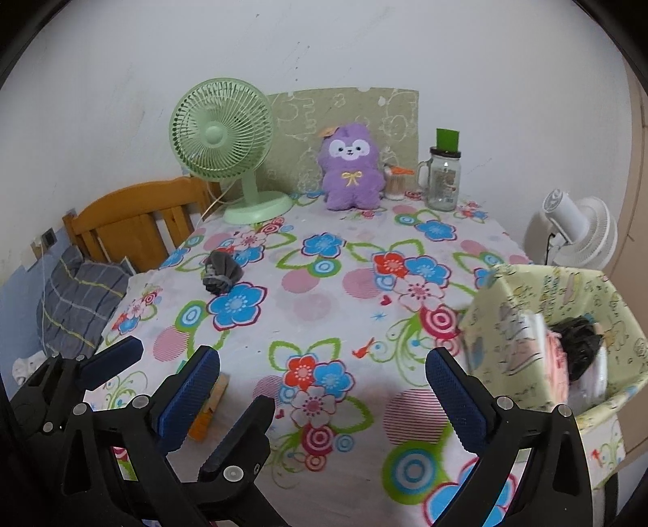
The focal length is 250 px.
Question: Judging by depth only, is the tablecloth at pixel <324, 300> nearer to the viewer than the point at <438, 152>? (Y/N)
Answer: Y

Question: Work out which of the point at <120, 345> and the point at <521, 263> is closer to the camera.
Answer: the point at <120, 345>

Question: Give the range difference of the point at <438, 133> relative to the point at <469, 455>.
Answer: 0.279 meters

Question: Taking 0.3 meters as the threshold, is the point at <415, 94> beyond it from the camera? (Y/N)
Answer: Y

Question: I'd like the distance from the camera to the point at <163, 200>.
Answer: 0.646 meters

Question: I'm wondering how far the point at <163, 200> is from the point at <469, 455>.
Answer: 0.891 meters

